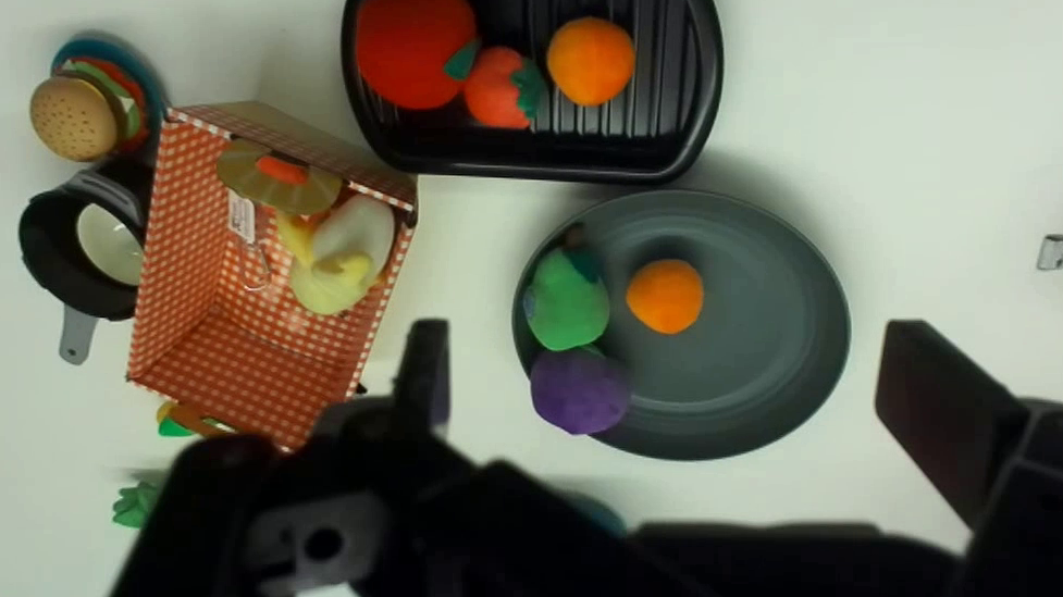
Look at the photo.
Let's figure out how wide the orange ball at pixel (589, 48) is. Give it in inches. Answer: 2.2 inches
camera to the plushy at pixel (415, 17) distance pls
Give it in inches. Answer: 19.9 inches
Quick one: depth of the orange ball at pixel (589, 48) in inches? Answer: 20.4 inches
How far is it from the tray at pixel (628, 140) over to the orange ball at pixel (589, 48) in inches? Answer: 3.3 inches
